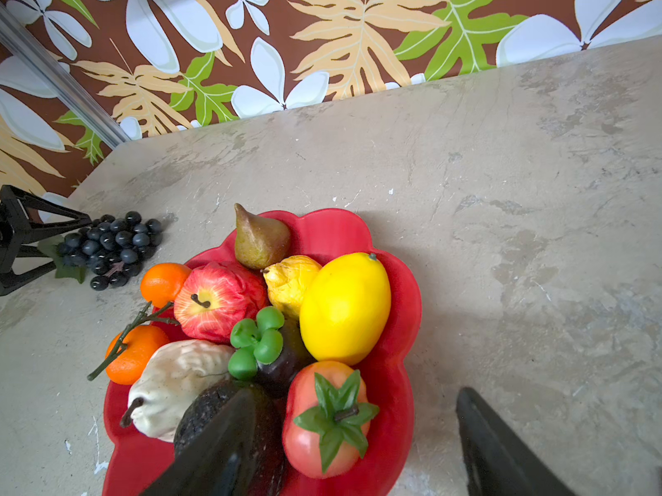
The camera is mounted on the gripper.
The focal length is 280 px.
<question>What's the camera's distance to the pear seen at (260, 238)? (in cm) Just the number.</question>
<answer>25.1</answer>
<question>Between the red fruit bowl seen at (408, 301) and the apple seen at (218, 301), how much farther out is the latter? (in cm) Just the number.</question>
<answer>3.8</answer>
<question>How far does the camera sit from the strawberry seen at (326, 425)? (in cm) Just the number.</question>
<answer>15.3</answer>
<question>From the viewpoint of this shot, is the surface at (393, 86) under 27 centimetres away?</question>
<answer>No</answer>
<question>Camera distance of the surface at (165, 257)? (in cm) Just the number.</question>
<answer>40.2</answer>
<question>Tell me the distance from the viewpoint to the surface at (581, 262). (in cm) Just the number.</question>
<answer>21.0</answer>
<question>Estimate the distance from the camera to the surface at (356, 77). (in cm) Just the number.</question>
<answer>49.5</answer>
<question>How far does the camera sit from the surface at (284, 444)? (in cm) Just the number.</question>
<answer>16.7</answer>
